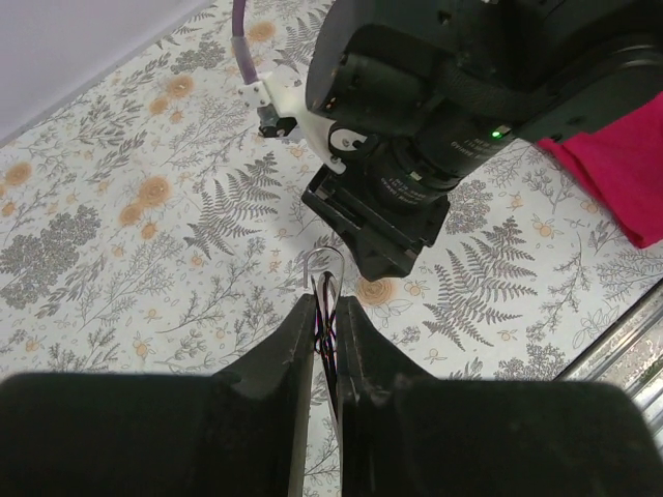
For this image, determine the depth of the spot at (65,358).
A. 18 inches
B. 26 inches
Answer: A. 18 inches
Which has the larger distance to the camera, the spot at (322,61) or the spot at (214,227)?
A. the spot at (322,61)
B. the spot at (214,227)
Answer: B. the spot at (214,227)
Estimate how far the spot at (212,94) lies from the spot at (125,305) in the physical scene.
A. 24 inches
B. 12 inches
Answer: B. 12 inches
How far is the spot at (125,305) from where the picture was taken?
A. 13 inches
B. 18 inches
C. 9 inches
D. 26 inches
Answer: B. 18 inches
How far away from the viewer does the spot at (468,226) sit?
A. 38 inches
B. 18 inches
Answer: B. 18 inches
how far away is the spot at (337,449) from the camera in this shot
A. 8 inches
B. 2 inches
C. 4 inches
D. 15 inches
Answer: D. 15 inches
